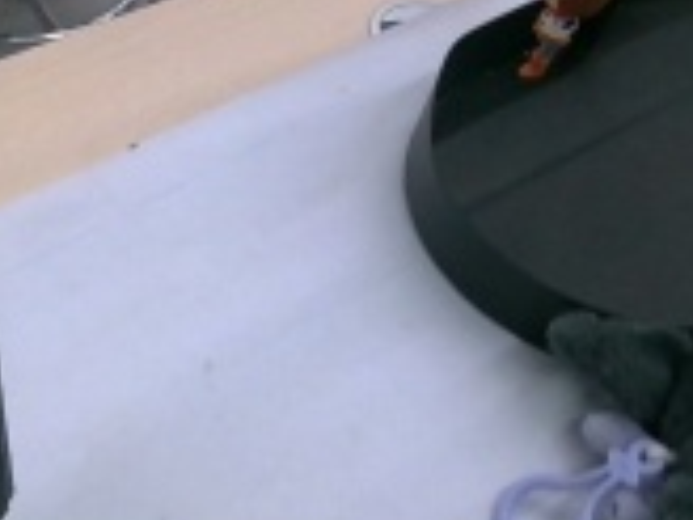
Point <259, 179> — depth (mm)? About 335 mm.
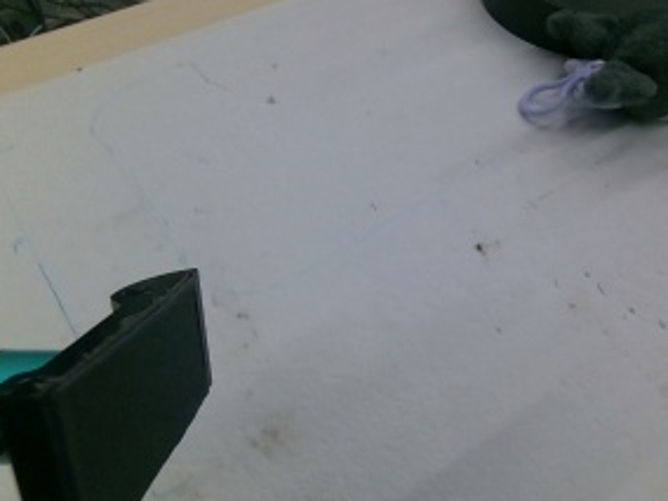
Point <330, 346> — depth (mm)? About 217 mm.
